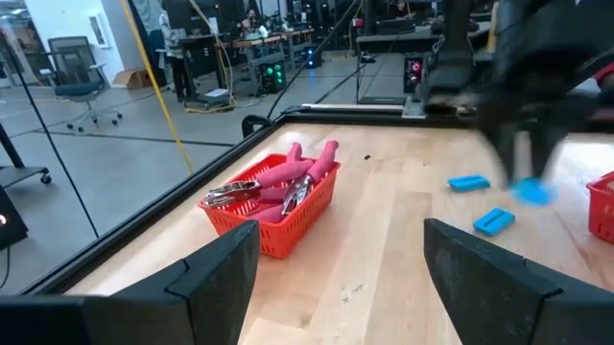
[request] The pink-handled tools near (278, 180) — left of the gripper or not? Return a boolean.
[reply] True
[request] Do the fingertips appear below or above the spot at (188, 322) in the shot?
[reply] Above
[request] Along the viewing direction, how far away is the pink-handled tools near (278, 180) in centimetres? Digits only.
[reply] 36.1
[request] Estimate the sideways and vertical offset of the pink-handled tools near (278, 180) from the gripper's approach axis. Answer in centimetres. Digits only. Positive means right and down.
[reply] (-4.7, 7.3)
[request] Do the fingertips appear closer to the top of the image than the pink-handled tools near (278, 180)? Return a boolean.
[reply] False
